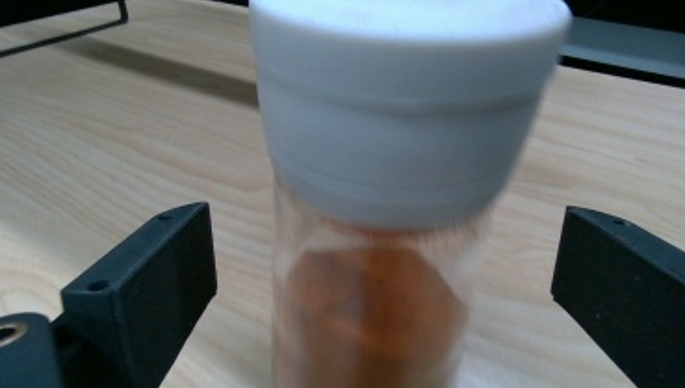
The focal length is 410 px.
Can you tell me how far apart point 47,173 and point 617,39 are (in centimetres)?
174.6

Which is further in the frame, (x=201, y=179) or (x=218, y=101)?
(x=218, y=101)

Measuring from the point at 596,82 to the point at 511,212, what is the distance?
26.1 cm

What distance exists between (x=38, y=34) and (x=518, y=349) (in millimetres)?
645

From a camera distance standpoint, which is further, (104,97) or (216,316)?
(104,97)

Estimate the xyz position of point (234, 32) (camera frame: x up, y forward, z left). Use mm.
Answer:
(220, 550, 146)

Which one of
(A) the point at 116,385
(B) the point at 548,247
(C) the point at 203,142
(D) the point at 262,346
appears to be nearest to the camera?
(A) the point at 116,385

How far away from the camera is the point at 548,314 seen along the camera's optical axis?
8.11 inches

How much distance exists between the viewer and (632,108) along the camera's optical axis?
37.8 cm

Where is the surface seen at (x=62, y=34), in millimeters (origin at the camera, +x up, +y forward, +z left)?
(208, 525, 364)

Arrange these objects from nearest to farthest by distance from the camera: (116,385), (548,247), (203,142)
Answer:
1. (116,385)
2. (548,247)
3. (203,142)

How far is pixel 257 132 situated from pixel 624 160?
29.6 cm

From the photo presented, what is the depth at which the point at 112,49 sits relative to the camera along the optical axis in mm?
487

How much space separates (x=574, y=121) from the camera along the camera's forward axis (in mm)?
360

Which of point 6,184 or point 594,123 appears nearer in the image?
point 6,184

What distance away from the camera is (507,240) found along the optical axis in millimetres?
247

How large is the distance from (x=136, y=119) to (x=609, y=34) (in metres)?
1.713

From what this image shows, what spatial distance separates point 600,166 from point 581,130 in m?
0.054

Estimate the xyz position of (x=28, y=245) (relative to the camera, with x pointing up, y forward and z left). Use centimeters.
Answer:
(-3.0, 23.2, 17.9)

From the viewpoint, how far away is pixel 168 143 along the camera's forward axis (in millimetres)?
323

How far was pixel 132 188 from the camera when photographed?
0.277 metres

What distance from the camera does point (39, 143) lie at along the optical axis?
316mm

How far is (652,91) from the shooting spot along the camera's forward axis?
1.336 ft
